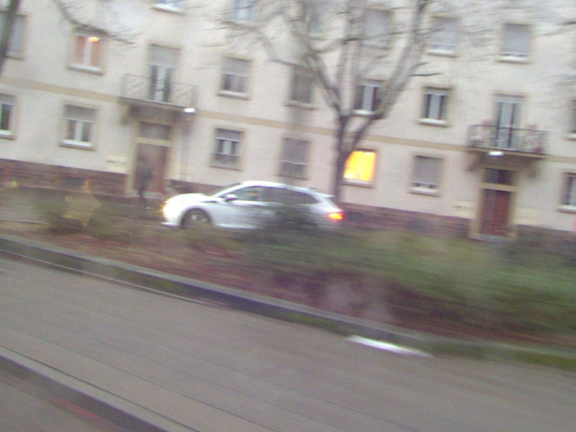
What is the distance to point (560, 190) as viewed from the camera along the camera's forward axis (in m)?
23.7

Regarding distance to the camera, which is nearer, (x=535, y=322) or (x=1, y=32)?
(x=535, y=322)

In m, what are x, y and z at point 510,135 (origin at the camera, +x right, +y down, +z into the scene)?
(9.45, -3.32, 23.34)

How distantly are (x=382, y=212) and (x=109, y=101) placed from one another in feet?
41.5

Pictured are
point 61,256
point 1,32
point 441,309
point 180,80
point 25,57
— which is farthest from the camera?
point 180,80

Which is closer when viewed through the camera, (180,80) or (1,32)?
(1,32)

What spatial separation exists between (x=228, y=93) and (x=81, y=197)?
7.54 metres

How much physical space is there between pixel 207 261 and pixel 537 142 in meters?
19.7

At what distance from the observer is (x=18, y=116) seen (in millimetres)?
21446

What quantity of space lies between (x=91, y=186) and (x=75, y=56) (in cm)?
517

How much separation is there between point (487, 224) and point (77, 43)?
59.1 ft

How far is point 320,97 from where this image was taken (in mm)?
24447

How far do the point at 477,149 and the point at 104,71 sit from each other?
52.4ft

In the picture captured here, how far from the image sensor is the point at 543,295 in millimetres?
5480

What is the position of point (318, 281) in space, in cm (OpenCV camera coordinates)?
(36, 73, 649)

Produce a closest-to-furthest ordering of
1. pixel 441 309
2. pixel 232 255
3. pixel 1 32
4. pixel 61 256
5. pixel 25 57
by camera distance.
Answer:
pixel 441 309 < pixel 61 256 < pixel 232 255 < pixel 1 32 < pixel 25 57

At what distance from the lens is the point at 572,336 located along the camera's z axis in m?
5.60

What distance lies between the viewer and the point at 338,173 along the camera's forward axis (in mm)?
21222

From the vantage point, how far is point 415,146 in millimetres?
24564

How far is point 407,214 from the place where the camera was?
81.0 ft

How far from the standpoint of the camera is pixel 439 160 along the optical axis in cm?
2464

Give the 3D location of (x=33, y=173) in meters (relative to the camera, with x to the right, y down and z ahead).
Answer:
(-10.14, -1.65, 21.80)

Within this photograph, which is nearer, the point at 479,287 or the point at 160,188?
the point at 479,287
